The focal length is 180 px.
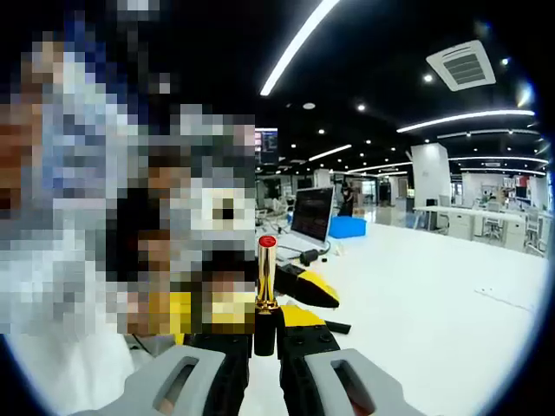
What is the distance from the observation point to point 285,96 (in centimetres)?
267.1

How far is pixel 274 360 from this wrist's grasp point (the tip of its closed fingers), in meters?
0.18

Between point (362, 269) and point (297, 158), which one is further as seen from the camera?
point (297, 158)

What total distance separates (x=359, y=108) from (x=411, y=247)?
132.22 inches

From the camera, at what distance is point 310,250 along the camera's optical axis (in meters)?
0.62

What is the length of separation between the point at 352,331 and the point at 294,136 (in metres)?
4.75

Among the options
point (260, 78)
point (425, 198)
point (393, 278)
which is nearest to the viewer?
point (393, 278)

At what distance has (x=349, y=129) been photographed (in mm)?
3748

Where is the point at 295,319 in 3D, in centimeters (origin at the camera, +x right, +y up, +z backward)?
(1.3, -5.2, -8.2)

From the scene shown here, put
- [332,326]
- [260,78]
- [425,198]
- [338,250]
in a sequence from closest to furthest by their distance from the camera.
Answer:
[332,326] → [338,250] → [260,78] → [425,198]

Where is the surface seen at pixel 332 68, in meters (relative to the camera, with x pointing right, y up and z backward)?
(0.887, 2.108, -1.808)

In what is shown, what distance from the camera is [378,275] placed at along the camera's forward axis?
1.469 ft

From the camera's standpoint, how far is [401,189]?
4645mm

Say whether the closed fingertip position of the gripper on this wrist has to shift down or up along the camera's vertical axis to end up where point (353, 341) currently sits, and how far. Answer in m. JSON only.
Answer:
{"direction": "down", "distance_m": 0.147}

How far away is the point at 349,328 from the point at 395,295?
0.18 metres

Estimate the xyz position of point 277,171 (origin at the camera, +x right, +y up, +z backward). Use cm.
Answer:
(22.1, 134.5, -513.0)

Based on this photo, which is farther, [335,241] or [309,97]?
[309,97]

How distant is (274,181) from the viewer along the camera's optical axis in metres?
5.08

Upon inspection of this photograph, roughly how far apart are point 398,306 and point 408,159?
6.23 metres

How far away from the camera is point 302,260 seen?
60.3 centimetres

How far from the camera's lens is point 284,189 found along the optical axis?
5.11 metres

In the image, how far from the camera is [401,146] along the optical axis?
410.6 centimetres

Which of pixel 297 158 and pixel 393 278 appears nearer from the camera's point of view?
pixel 393 278

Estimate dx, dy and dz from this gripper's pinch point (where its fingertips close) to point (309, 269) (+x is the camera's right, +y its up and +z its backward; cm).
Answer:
(11.5, -10.9, -42.8)

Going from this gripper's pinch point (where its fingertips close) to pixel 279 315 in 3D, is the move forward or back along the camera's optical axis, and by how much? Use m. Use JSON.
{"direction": "back", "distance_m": 0.036}

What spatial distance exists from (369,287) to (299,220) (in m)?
0.53

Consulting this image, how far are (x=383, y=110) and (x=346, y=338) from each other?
399.3cm
